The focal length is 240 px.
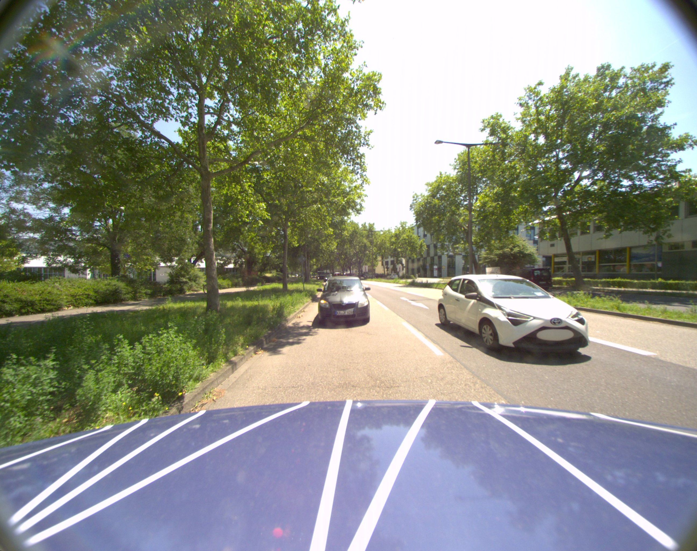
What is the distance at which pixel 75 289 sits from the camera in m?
11.9

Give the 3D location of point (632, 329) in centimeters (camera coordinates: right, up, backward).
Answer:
(801, -146, -694)

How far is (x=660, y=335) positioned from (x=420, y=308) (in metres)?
7.05

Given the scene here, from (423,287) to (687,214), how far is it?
24.7 meters

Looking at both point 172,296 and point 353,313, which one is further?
point 172,296

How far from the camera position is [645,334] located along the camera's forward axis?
6.32 metres

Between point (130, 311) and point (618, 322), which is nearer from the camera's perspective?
point (618, 322)

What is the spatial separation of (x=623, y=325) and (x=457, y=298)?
559 centimetres

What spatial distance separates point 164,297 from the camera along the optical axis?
653 inches

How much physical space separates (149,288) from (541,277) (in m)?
26.9

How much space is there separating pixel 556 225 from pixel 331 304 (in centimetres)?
2503

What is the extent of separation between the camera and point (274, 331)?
6691 millimetres

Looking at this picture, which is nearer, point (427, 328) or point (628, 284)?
point (427, 328)

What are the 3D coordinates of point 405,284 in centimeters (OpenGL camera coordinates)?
(758, -87, -3328)

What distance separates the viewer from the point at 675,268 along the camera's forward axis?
21.3 meters

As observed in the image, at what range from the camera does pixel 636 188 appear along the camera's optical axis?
54.8 ft

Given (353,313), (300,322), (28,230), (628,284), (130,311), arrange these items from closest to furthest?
1. (353,313)
2. (300,322)
3. (130,311)
4. (28,230)
5. (628,284)

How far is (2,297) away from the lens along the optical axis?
338 inches

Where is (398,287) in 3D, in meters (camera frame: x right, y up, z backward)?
(5.96, -1.09, -29.73)

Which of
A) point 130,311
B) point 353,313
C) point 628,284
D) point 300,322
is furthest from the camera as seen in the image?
point 628,284

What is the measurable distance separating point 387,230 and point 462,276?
2532 cm

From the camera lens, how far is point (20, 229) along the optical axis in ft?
46.8

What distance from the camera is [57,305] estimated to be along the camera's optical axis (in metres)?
10.1
